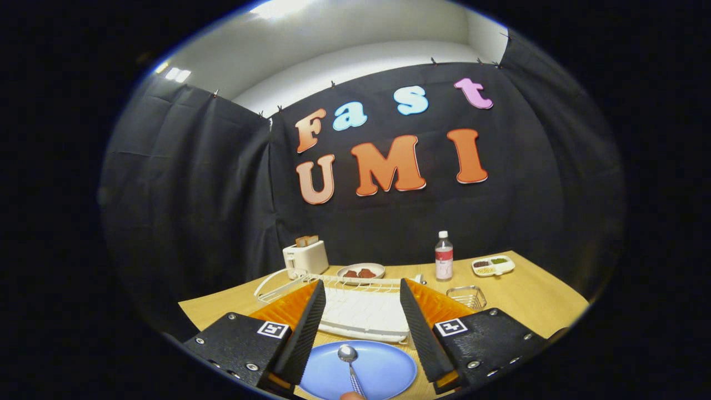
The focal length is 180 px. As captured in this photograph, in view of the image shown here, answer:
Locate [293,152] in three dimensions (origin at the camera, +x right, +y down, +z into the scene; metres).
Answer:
(-0.440, -0.408, 1.076)

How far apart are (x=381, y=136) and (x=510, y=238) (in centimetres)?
84.3

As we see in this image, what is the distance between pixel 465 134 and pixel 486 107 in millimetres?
262

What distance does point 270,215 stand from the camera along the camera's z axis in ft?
3.521

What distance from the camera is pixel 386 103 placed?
0.829 meters

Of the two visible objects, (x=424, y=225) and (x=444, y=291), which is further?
(x=424, y=225)

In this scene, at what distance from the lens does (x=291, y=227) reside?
1.076 meters

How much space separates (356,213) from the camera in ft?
2.956

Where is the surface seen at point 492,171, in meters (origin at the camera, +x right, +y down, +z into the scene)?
(0.590, -0.181, 0.642)

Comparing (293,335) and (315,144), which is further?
(315,144)

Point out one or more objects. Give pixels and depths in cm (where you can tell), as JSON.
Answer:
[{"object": "wooden bench", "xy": [527, 303]}, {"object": "toaster", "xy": [306, 256], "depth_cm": 64.5}, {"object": "bottle", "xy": [443, 255], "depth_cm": 48.8}, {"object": "white dish rack", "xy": [361, 311], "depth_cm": 39.8}, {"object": "divided tray", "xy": [493, 265], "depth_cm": 46.5}, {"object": "blue plate", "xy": [383, 371]}]

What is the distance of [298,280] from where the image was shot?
51.9 cm

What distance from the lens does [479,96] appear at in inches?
24.56

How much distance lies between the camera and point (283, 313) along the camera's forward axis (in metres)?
0.085

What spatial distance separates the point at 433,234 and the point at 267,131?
1.376 m

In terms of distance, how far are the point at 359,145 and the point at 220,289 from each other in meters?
1.208

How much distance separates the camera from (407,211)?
802mm

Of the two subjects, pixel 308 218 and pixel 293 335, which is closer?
pixel 293 335
